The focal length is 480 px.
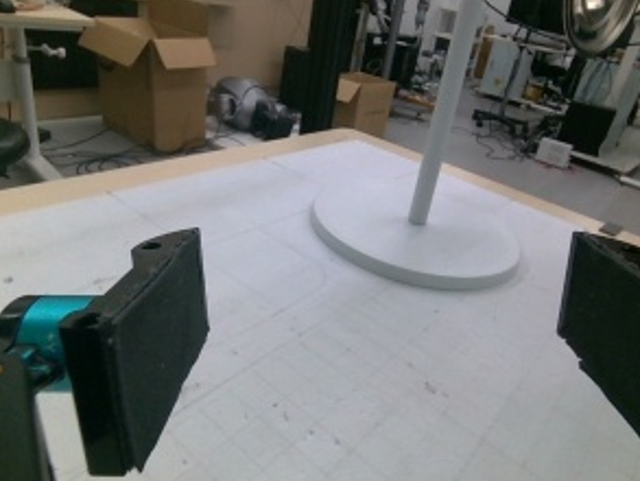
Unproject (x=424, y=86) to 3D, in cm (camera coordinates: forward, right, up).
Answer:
(396.4, 89.1, 130.6)

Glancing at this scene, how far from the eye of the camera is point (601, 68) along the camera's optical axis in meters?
3.382

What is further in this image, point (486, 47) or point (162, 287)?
point (486, 47)

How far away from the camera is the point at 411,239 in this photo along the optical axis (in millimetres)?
436

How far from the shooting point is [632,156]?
11.356 feet

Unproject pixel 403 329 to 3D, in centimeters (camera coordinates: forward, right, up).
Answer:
(33.6, 5.9, -6.3)

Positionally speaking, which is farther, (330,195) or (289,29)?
(289,29)

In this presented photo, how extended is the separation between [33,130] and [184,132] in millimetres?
677

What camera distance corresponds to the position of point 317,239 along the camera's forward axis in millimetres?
434

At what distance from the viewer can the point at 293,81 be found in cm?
337.1

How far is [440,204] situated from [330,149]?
0.212 meters

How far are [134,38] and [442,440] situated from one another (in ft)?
7.451

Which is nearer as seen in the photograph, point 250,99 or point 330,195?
point 330,195

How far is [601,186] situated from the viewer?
115.79 inches

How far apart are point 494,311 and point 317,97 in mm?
1299

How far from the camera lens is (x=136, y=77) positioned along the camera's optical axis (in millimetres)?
2220

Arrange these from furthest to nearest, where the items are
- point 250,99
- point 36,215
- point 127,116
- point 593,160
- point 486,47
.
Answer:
point 486,47 > point 593,160 > point 250,99 > point 127,116 > point 36,215

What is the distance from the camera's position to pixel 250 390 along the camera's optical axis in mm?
269

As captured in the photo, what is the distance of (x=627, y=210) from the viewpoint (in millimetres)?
2610

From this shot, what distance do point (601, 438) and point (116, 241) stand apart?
365 mm

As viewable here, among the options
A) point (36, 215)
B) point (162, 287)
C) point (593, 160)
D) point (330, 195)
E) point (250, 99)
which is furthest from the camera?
point (593, 160)

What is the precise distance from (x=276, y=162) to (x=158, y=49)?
5.765ft

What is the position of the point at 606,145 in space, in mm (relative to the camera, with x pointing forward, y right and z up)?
(3344, 2082, 692)
